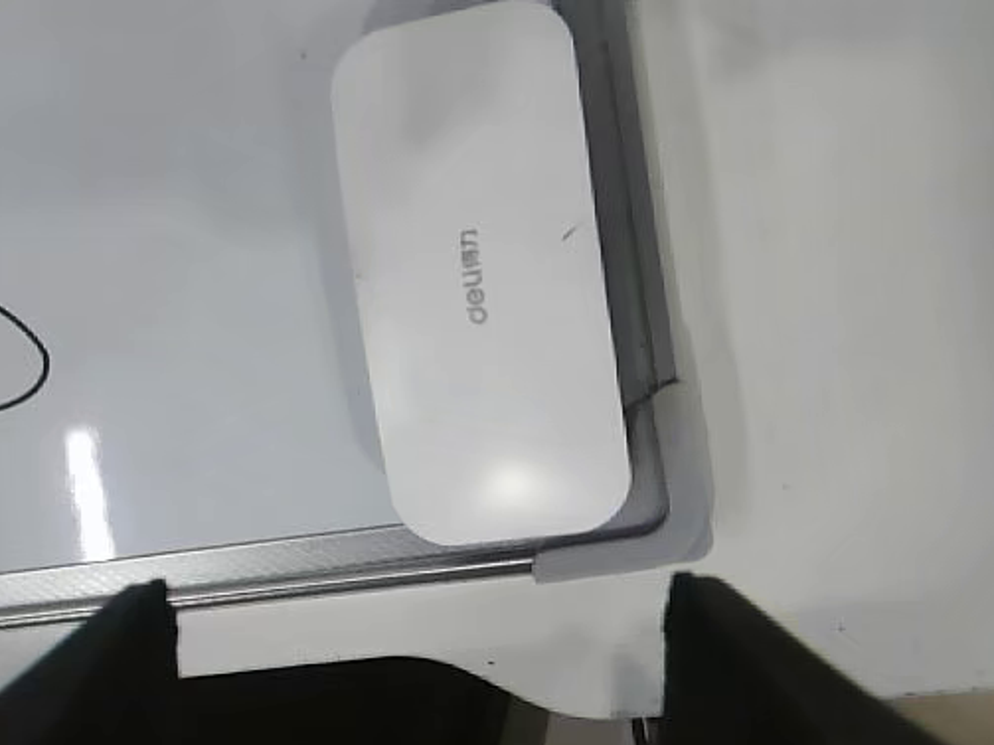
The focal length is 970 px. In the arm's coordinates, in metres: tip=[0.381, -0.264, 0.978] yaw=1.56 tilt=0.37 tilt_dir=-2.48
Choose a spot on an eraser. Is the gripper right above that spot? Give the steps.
Eraser: pixel (479, 277)
Where the gripper would land: (521, 474)
Error right in the image: about -0.012 m
Error up in the image: about 0.048 m
Image right, in the arm's axes = (cos(yaw), sin(yaw)) = (cos(1.56), sin(1.56)) = (0.011, 1.000)
Image up, in the arm's axes = (-sin(yaw), cos(yaw)) = (-1.000, 0.011)
Move = error right * image right + error up * image up = -0.012 * (0.011, 1.000) + 0.048 * (-1.000, 0.011) = (-0.048, -0.011) m
New position = tip + move = (0.381, -0.264) + (-0.048, -0.011) = (0.333, -0.275) m
Distance to move = sqrt((-0.048)^2 + (-0.011)^2) = 0.049 m
Lined up (within 0.02 m)? 0.049 >= 0.02, so no
